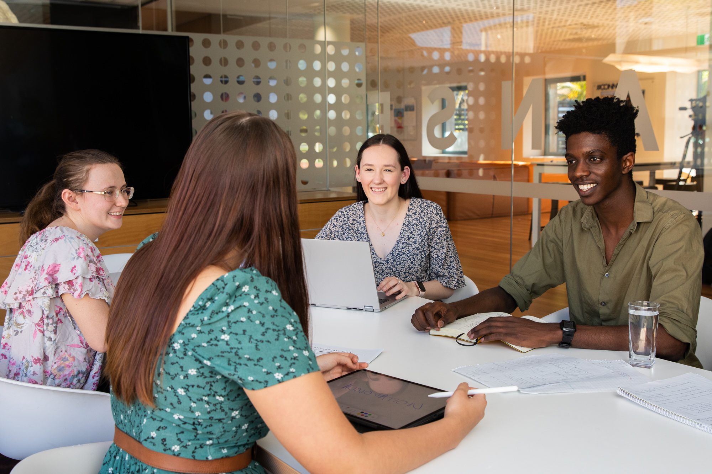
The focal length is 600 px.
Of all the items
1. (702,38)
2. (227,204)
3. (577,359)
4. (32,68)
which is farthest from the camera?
(32,68)

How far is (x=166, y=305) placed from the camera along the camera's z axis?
0.94 metres

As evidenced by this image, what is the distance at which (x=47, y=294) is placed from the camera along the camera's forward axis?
1.63m

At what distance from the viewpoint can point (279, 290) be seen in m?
0.95

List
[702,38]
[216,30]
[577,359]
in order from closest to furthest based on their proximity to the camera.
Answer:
[577,359], [702,38], [216,30]

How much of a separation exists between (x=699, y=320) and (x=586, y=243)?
414 mm

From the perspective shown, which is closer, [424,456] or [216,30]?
[424,456]

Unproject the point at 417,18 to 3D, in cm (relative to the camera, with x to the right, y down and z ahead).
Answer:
(47, -169, 463)

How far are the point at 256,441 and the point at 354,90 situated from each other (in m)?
4.36

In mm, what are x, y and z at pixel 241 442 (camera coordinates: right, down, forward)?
(-196, 353, 1028)

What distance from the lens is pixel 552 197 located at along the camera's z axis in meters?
3.69

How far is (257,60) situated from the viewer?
15.7ft

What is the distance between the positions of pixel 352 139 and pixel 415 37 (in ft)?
3.31

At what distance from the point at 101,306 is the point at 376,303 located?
84cm

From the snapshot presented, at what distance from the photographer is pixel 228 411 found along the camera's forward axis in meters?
0.97

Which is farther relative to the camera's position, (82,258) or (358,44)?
(358,44)

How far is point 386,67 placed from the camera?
16.3ft

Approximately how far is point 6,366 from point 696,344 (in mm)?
2043

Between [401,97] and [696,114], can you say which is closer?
[696,114]

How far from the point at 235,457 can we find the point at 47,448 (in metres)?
0.78

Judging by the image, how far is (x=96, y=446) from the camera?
4.00 feet

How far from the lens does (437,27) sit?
4.44 m

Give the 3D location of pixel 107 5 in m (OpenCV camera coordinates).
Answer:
(-1.82, -1.70, 4.39)
